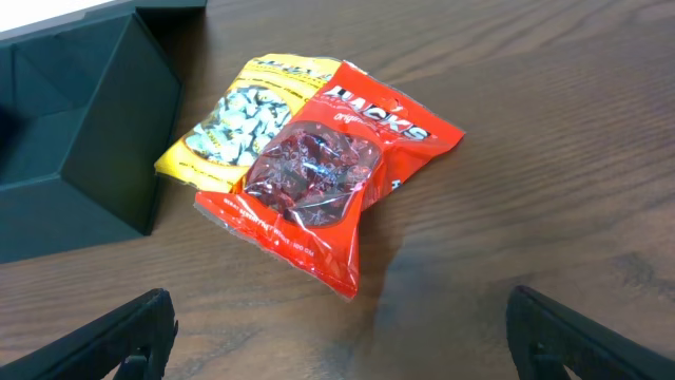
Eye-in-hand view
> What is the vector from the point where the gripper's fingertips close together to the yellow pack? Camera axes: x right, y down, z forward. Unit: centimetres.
(-9.3, -5.8, 16.1)
